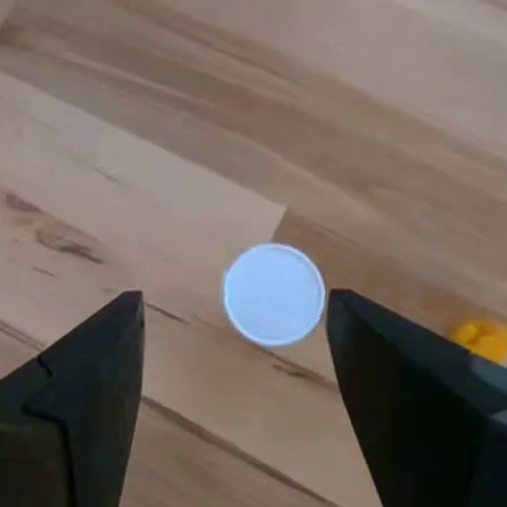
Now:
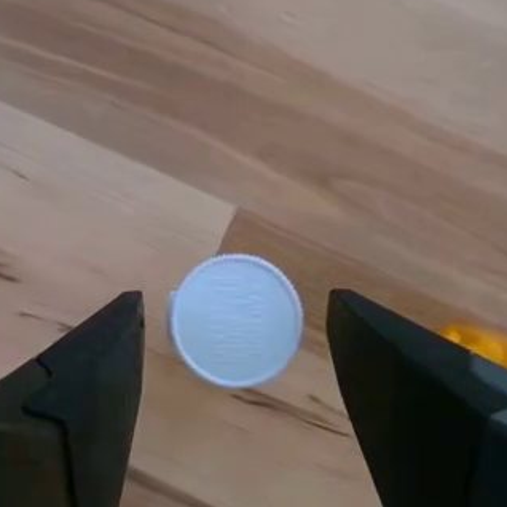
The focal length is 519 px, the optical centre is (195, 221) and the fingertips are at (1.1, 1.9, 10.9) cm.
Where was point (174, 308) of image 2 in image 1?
[223, 281]
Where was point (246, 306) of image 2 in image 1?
[279, 283]
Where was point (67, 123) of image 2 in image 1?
[149, 135]
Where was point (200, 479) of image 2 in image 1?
[247, 436]
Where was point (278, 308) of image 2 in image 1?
[303, 286]
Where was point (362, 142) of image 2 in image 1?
[399, 156]
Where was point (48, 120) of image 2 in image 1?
[133, 132]
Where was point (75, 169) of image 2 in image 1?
[153, 173]
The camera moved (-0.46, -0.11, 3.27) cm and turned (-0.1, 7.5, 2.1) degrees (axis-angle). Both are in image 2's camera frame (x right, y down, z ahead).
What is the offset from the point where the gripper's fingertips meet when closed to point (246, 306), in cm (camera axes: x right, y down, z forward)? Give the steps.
Same point in image 1: (279, 283)
Lens distortion: small
With the camera's turn undone = (279, 283) rotated by (0.1, -7.5, -2.1) degrees = (213, 279)
Disparity in x = 213 − 246 = -33 px
Pixels from centre = 213 − 195 = 18 px
Depth = (focal length × move right − pixels from centre × move ahead) / disparity = (519 × (-0.46) − 18 × 3.27) / (-33) = (-238.74 − 58.86) / (-33) = -297.6 / (-33) = 9.0 cm
Right of the camera = (x − centre x) × depth / focal length = (246 − 195) × 9.0 / 519 = 0.9 cm
Down from the camera = (y − centre y) × depth / focal length = (306 − 221) × 9.0 / 519 = 1.5 cm
From the fingertips = (right, down, depth) − fingertips = (0.9, 1.5, 9.0) − (1.1, 1.9, 10.9) = (-0.2, -0.4, -1.9) cm
Between the fingers? maybe
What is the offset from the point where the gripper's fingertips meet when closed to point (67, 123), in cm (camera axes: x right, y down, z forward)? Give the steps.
Same point in image 1: (149, 135)
Lens distortion: small, but the shift is too small to rely on once the turn is undone
Depth by eye ≈ 16.9 cm
Right of the camera = (x − centre x) × depth / focal length = (67 − 195) × 16.9 / 519 = -4.2 cm
Down from the camera = (y − centre y) × depth / focal length = (123 − 221) × 16.9 / 519 = -3.2 cm
From the fingertips = (right, down, depth) − fingertips = (-4.2, -3.2, 16.9) − (1.1, 1.9, 10.9) = (-5.3, -5.1, 6.0) cm
Between the fingers? no
